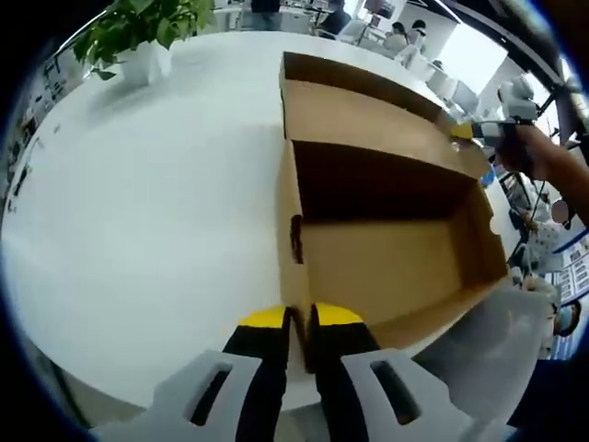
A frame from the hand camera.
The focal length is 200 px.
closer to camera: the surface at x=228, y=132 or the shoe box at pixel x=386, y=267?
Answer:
shoe box at pixel x=386, y=267
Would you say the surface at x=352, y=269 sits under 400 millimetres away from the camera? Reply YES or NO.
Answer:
YES.
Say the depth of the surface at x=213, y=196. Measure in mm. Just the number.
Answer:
201
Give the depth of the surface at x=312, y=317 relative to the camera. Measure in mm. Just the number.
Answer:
94
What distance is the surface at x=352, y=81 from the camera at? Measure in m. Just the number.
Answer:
0.201
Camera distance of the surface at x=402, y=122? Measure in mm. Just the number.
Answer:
201
